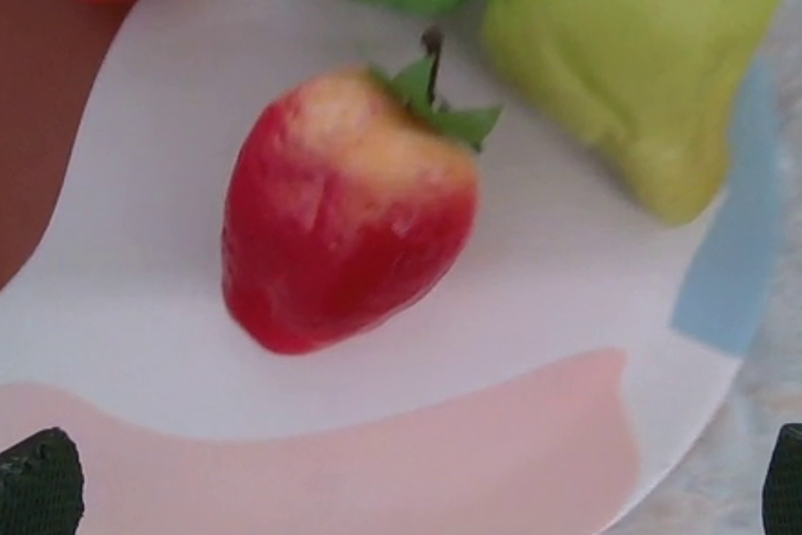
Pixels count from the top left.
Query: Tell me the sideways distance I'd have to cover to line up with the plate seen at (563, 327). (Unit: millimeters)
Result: Something like 41 mm right.
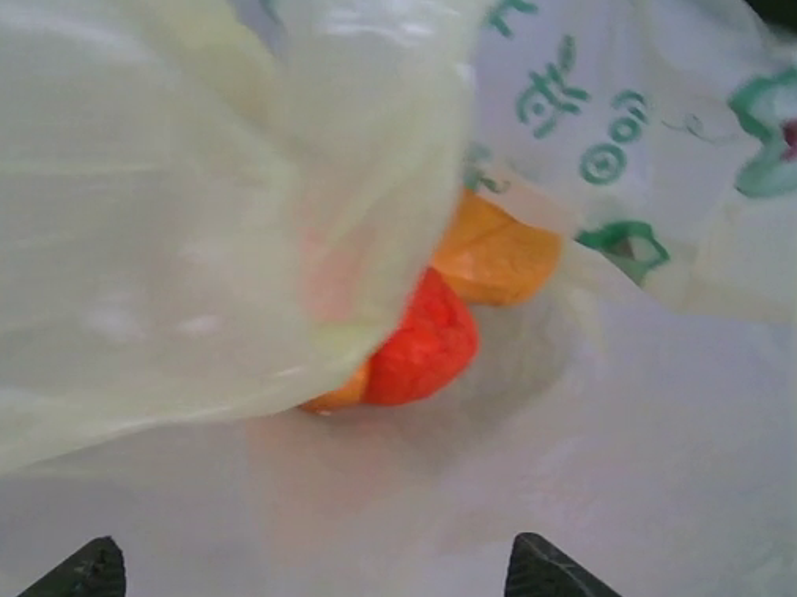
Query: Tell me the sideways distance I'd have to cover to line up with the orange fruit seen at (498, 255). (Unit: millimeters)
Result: Something like 89 mm right.
